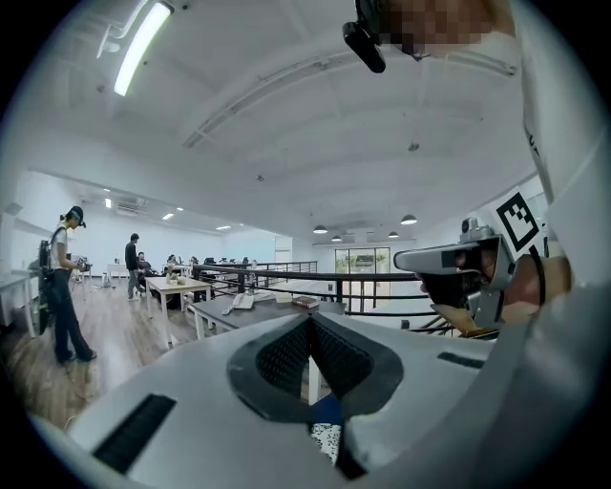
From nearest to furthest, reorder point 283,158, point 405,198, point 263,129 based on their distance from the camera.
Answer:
point 263,129, point 283,158, point 405,198

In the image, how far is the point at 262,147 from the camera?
285.0 cm

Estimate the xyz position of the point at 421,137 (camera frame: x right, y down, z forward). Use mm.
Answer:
(2428, -2271, 2145)

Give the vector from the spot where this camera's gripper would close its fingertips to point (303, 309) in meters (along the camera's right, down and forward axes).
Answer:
(-0.040, 0.516, 1.070)

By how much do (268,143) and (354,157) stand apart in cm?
204.4

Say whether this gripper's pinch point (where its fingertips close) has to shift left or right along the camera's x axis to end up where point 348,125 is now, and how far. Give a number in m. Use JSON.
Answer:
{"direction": "right", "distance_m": 0.803}

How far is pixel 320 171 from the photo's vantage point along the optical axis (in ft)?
12.369

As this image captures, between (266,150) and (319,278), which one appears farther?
(266,150)

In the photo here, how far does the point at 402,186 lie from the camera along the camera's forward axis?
3983 mm

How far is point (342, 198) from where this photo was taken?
5.004 m

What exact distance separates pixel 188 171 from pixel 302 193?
3.473 meters

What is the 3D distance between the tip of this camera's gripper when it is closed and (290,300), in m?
1.387

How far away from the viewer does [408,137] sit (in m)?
2.248

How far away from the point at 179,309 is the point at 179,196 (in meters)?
2.388

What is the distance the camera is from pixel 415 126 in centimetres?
194.6

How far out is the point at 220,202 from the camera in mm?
3174

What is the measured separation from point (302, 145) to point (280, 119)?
0.810 meters

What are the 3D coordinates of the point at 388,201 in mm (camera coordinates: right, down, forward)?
(3027, -1605, 4851)

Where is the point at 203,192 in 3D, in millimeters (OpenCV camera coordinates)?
(-2315, -1162, 2742)

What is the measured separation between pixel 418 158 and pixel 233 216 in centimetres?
504.5

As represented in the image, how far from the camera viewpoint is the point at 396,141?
2.457 m

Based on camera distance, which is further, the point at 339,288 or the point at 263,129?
the point at 263,129

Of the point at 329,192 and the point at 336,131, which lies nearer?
the point at 336,131

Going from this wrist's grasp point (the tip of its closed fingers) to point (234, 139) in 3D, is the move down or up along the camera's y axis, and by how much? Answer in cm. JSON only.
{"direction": "up", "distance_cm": 227.7}

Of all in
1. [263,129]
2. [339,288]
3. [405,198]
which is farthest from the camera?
[405,198]

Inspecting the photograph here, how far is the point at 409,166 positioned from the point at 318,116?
274.3 cm

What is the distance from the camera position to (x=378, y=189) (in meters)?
4.319
